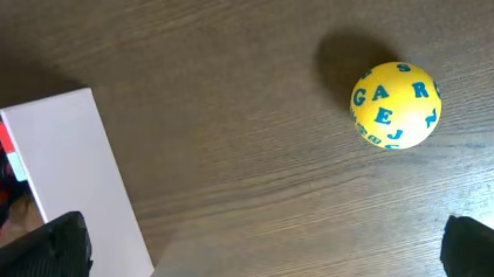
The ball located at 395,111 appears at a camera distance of twenty-six centimetres.
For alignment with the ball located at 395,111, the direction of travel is right.
